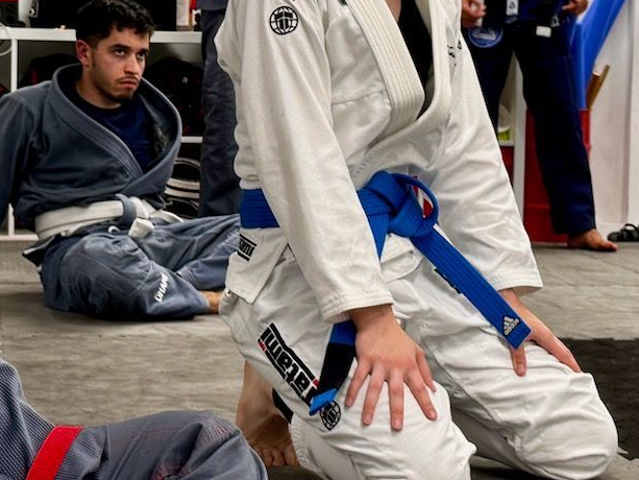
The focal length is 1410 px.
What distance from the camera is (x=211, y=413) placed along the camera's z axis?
1.56 m

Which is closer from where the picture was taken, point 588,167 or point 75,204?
point 75,204

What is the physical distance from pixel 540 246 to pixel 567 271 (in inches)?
29.7

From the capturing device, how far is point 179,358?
135 inches

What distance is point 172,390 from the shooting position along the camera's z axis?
3.05m

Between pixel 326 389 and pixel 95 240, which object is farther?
pixel 95 240

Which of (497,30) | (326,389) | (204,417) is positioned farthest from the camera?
(497,30)

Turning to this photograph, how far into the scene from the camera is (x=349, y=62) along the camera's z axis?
2.30 metres

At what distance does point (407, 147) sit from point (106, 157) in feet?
6.28

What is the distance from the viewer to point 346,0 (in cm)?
229

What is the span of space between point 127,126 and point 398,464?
2316 mm

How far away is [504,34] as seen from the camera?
218 inches

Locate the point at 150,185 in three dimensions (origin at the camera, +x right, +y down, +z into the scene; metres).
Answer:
(-0.51, -0.17, 4.26)

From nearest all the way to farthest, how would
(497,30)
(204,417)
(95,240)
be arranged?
(204,417), (95,240), (497,30)

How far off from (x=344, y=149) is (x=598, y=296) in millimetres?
2350

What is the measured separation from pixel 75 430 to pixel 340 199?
30.8 inches

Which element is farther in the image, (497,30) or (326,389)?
(497,30)

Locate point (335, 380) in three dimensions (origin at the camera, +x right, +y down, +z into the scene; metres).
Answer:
(0.02, 0.22, 2.18)

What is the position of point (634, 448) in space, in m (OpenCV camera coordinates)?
(0.59, 0.39, 2.69)

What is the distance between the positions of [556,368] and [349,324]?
463 millimetres

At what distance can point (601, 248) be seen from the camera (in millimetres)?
5692

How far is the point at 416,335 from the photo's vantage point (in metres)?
2.43

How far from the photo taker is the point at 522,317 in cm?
244
